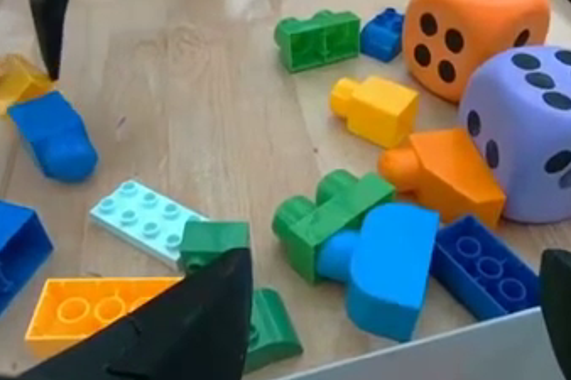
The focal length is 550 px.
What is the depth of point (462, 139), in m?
0.34
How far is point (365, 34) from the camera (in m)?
0.45
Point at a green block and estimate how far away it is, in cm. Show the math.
Location: (320, 39)
Opposite edges: (279, 48), (359, 28)
Span in the image = sqrt((359 - 279)^2 + (48 - 28)^2) = 82 px
True span ≈ 6.7 cm
Depth = focal length * true span / span in the image = 550 * 6.7 / 82 = 44.9 cm
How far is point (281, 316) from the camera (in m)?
0.26
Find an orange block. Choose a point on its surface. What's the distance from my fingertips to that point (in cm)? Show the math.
Where the fingertips would meet: pixel (399, 271), depth ≈ 10.9 cm
Orange block: pixel (436, 169), depth ≈ 31.6 cm
Forward = object depth - fingertip depth = 31.6 - 10.9 = 20.7 cm
Right of the fingertips ≈ 4.1 cm
Down from the fingertips ≈ -2.4 cm
Total distance = sqrt(forward^2 + right^2 + down^2) = sqrt(20.7^2 + 4.1^2 + (-2.4)^2) = 21.2 cm
